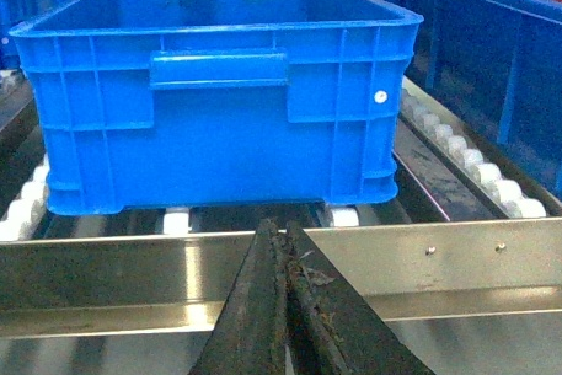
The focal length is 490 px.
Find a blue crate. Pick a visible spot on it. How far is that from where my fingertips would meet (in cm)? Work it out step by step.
Where the fingertips would meet: pixel (271, 250), depth ≈ 10.1 cm
Blue crate: pixel (217, 92), depth ≈ 38.6 cm
Forward = object depth - fingertip depth = 38.6 - 10.1 = 28.5 cm
Right of the fingertips ≈ -1.8 cm
Down from the fingertips ≈ -6.0 cm
Total distance = sqrt(forward^2 + right^2 + down^2) = sqrt(28.5^2 + (-1.8)^2 + (-6.0)^2) = 29.2 cm
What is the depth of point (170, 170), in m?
0.417
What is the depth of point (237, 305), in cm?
7.3
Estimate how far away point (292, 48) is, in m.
0.370
